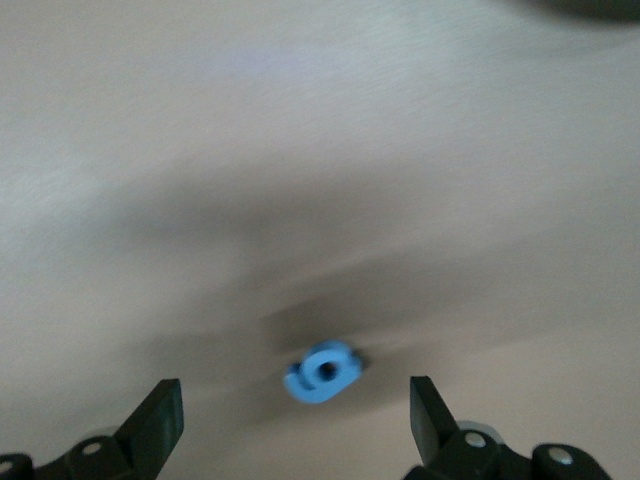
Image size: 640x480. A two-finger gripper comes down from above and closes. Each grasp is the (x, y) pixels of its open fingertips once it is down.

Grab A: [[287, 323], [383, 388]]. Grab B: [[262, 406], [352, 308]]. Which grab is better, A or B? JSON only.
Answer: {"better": "A", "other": "slips"}

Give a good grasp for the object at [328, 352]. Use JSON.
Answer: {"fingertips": [[277, 415], [367, 318]]}

